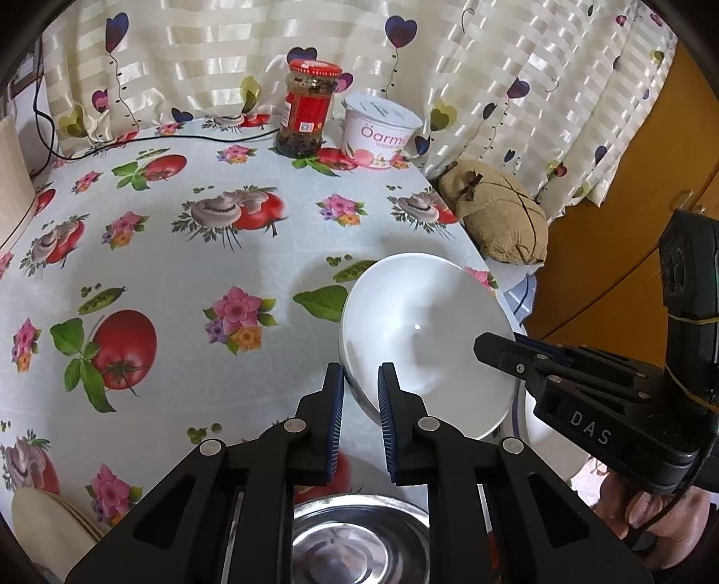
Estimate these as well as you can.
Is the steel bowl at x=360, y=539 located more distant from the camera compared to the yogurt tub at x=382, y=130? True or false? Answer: False.
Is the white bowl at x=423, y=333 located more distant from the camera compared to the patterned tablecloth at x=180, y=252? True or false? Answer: False.
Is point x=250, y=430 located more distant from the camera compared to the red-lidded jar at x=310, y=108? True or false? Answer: False.
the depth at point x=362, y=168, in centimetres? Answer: 36.3 cm.
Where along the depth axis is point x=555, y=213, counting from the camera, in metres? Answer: 0.631 m.
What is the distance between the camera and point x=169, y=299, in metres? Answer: 0.188 m.
